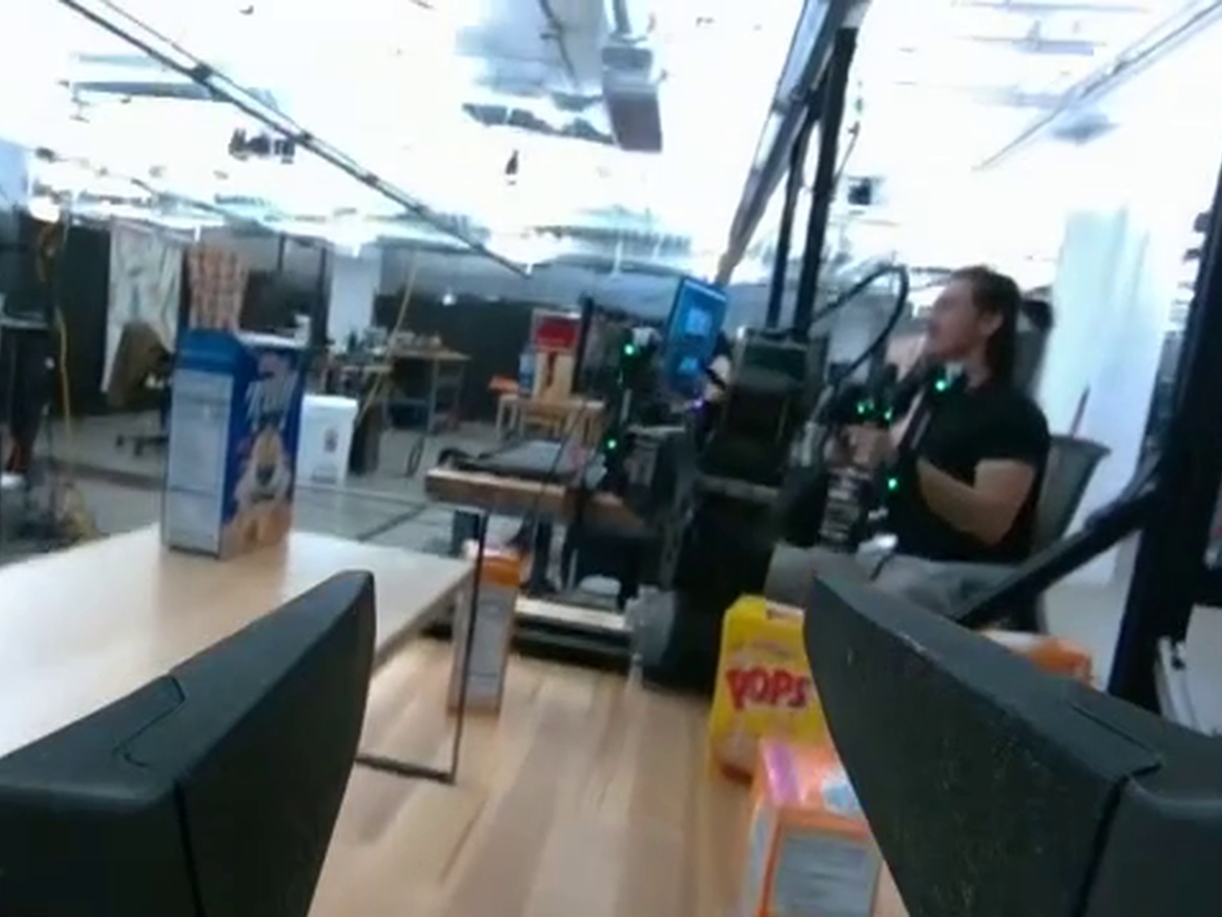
Edge to edge, how wide is the blue cereal box @ <239, 370>?
[A] 3.5 cm [B] 15.2 cm [C] 7.3 cm
[C] 7.3 cm
Looking at this picture, how long is the blue cereal box @ <239, 370>?
[A] 12.2 cm [B] 24.0 cm
[A] 12.2 cm
Given the blue cereal box @ <239, 370> and the yellow box @ <767, 708>, return the one closer to the camera.
[A] the yellow box [B] the blue cereal box
[B] the blue cereal box
dist the blue cereal box @ <239, 370> to the yellow box @ <767, 708>?
[A] 40.9 cm [B] 19.8 cm
[A] 40.9 cm
